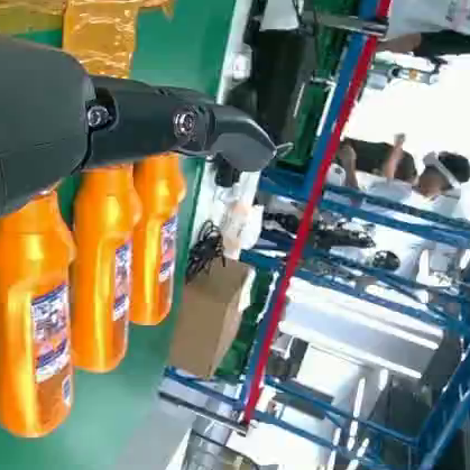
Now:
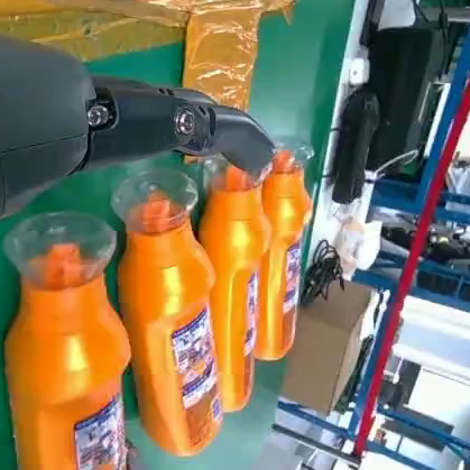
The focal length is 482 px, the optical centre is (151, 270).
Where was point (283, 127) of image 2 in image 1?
hidden
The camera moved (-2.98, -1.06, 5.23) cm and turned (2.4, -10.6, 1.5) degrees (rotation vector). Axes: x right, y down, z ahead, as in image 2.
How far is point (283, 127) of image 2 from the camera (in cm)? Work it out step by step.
Same point in image 1: hidden, so can't triangulate
Estimated depth ≈ 60.2 cm
